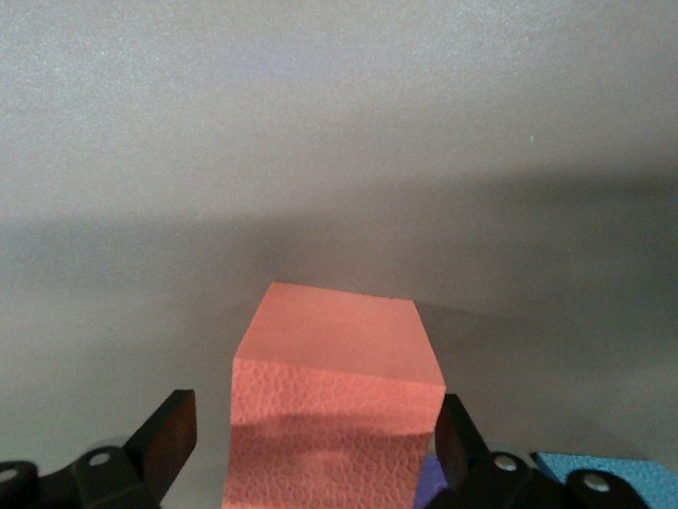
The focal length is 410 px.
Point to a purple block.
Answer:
[430,490]

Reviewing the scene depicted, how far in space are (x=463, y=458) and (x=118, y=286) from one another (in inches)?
5.71

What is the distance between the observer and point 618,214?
161 millimetres

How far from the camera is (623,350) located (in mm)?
178

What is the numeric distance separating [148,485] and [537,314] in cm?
15.4

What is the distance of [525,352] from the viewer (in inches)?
7.02

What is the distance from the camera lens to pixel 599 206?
16.0cm

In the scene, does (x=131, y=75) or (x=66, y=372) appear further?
(x=66, y=372)

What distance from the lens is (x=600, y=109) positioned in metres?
0.149

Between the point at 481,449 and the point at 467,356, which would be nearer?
the point at 481,449

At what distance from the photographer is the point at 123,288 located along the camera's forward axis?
0.169 metres

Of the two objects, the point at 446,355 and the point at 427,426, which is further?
the point at 446,355

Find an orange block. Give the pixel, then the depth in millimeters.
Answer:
(333, 408), 119 millimeters

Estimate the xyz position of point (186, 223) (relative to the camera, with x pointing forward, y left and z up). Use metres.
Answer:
(0.161, 0.061, 0.014)

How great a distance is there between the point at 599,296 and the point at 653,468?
3.54 inches

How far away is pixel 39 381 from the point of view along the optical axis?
0.598 ft

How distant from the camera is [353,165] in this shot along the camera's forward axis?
0.155m

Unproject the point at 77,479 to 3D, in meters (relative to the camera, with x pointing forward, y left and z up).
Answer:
(0.097, 0.063, -0.052)

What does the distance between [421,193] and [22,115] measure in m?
0.150
